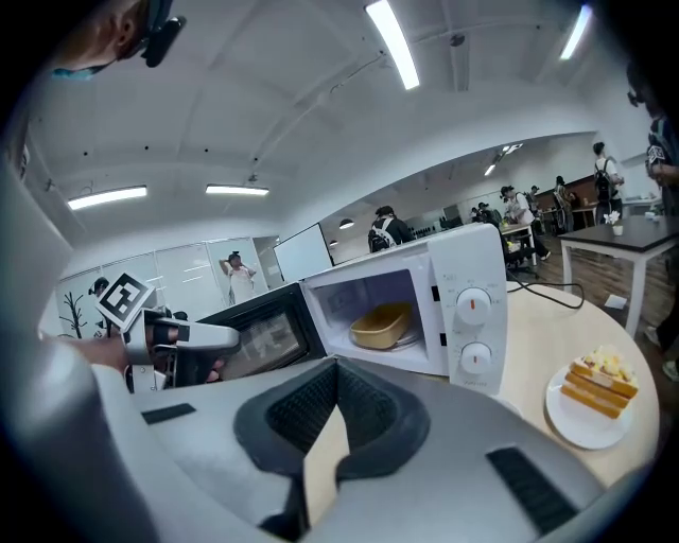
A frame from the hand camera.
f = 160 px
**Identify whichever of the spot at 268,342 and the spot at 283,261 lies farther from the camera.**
The spot at 283,261.

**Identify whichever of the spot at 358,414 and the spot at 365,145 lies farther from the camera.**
The spot at 365,145.

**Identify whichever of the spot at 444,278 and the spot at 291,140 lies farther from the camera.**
The spot at 291,140.

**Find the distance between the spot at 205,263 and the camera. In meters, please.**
2.80 m.

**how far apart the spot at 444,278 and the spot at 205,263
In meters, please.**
3.97 m.

